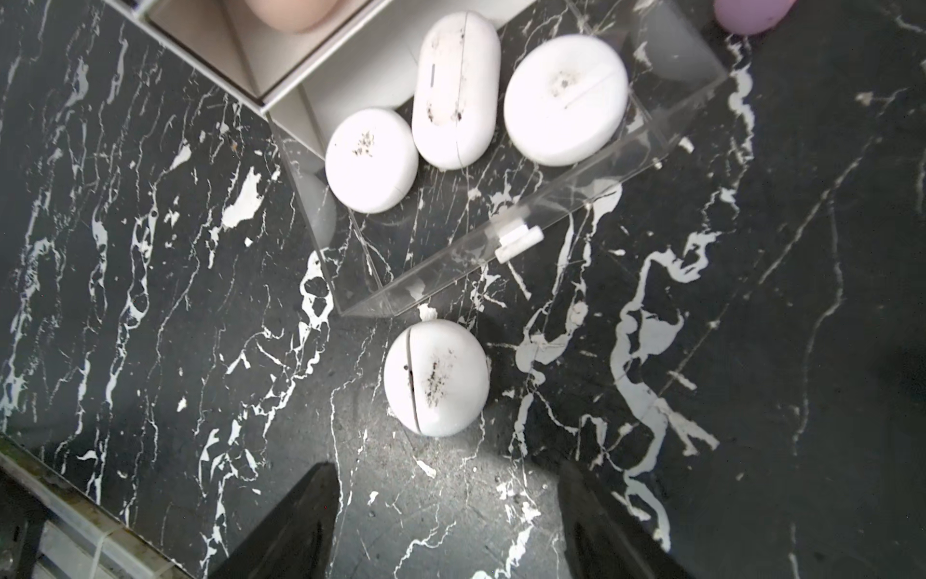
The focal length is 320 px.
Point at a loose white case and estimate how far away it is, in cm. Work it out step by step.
Location: (435, 383)
Edge pixels: (383, 370), (490, 386)
Span in pixels = √((490 − 383)² + (386 − 370)²) = 108 px
Physical span ≈ 4.9 cm
Depth = focal length × physical span ÷ span in pixels = 320 × 4.9 ÷ 108 = 14.5 cm
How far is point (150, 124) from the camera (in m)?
0.250
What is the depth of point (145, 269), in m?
0.235
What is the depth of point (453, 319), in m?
0.164
